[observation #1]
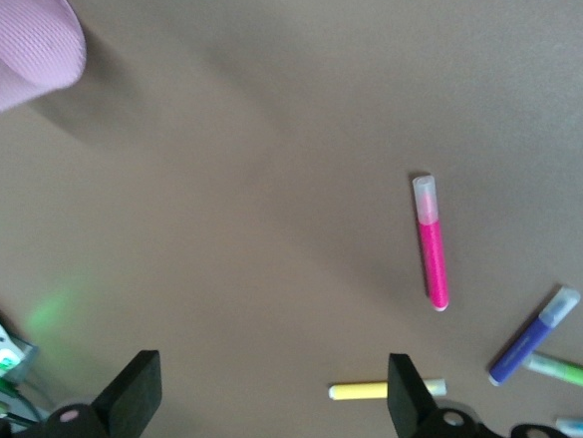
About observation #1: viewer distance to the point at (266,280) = 14.8 inches
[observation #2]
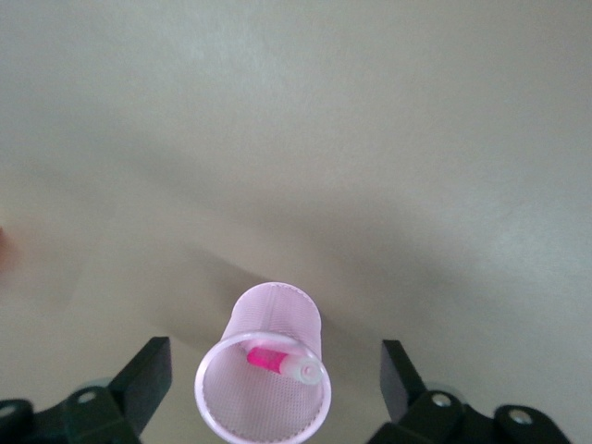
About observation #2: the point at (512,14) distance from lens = 10.4 inches
